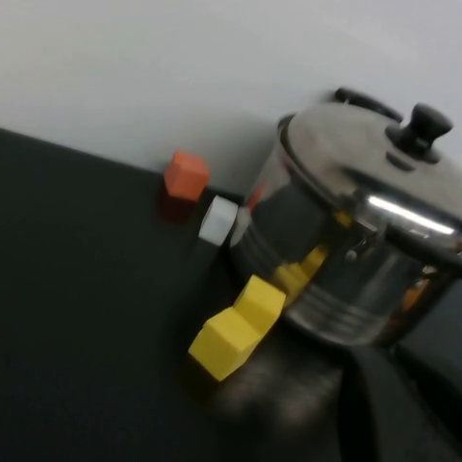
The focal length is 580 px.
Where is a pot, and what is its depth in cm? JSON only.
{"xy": [353, 221], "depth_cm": 49.5}
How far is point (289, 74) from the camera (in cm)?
65.9
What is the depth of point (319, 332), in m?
0.557
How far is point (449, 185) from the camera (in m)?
0.536
